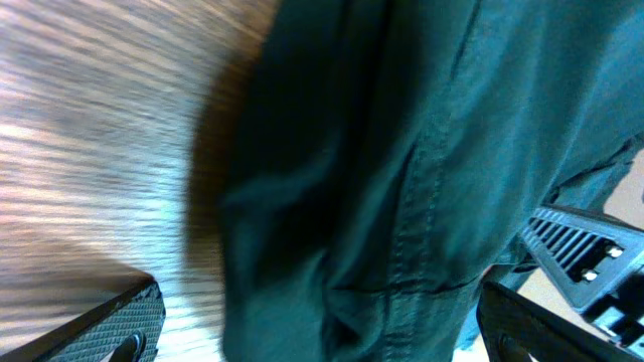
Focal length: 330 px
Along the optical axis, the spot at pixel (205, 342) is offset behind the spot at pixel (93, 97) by 6.7 cm.
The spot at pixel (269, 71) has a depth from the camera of 8.2 cm.
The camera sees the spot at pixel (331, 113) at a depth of 9.7 cm.
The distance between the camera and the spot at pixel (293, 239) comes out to 10.9 cm.
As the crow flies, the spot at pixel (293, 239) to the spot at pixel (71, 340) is 6.2 cm.
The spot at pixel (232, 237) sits 10.1 cm from the camera.
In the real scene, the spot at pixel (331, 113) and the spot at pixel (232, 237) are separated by 4.8 cm, point to point.
